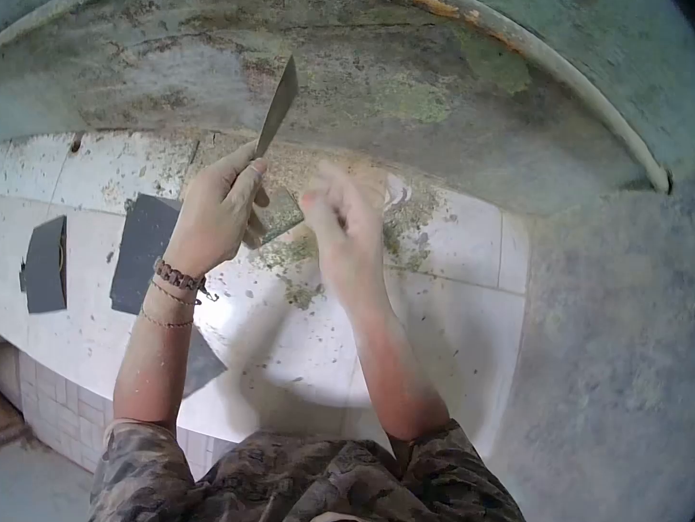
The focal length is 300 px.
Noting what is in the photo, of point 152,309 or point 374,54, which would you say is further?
point 374,54

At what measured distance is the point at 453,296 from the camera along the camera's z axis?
584 millimetres

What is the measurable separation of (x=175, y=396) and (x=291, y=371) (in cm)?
27.5

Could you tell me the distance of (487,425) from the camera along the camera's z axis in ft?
1.855

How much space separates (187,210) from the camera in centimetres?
21.0

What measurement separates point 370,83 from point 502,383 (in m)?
0.654

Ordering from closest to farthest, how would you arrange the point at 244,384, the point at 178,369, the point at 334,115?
the point at 178,369, the point at 334,115, the point at 244,384

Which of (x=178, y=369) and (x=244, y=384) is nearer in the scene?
(x=178, y=369)

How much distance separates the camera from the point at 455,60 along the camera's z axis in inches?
10.76

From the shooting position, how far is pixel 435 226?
591 millimetres

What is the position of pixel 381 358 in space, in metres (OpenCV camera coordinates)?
(0.034, 0.092, 0.270)

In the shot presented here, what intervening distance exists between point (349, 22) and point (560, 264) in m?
0.602

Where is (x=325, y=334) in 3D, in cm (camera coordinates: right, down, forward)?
(-3.9, 13.5, 53.0)

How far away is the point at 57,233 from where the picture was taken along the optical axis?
16.77 inches

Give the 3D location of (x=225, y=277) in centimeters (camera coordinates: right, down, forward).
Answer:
(-22.4, 3.0, 50.7)

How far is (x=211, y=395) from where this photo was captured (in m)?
0.469

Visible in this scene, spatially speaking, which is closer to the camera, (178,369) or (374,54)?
(178,369)

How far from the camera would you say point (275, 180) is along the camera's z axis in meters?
0.544

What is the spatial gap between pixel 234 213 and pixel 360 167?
1.338 ft

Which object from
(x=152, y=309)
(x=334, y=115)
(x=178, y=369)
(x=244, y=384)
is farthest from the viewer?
(x=244, y=384)

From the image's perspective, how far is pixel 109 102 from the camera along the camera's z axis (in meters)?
0.373

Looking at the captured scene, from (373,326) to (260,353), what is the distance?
324mm

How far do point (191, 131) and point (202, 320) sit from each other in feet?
1.277
